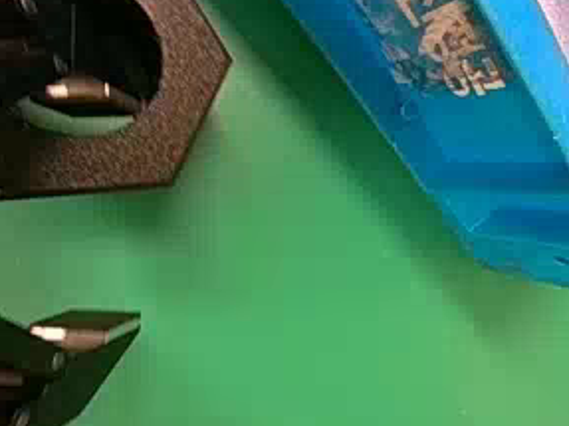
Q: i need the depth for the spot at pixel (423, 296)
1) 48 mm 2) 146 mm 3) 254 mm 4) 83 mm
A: 3
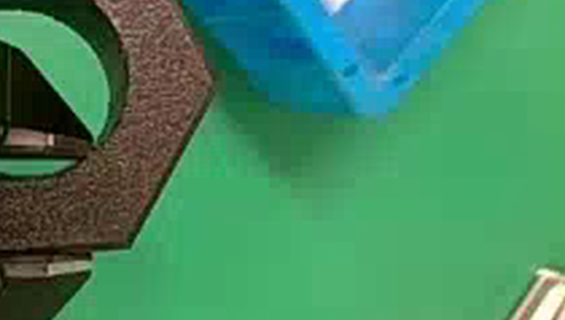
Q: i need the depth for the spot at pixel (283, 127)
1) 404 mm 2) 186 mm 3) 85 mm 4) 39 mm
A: 1
